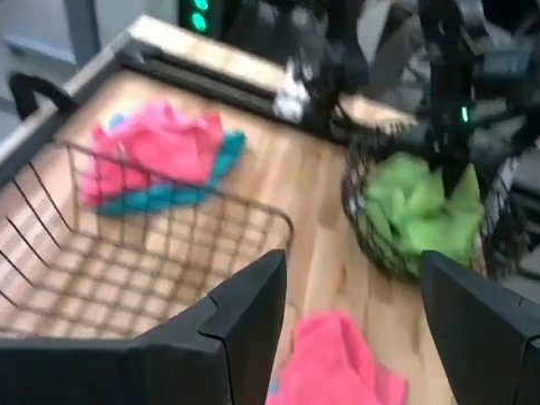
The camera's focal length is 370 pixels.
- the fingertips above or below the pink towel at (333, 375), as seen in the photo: Above.
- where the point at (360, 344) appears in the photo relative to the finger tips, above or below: Below.
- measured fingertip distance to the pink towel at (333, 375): 34.7 centimeters.
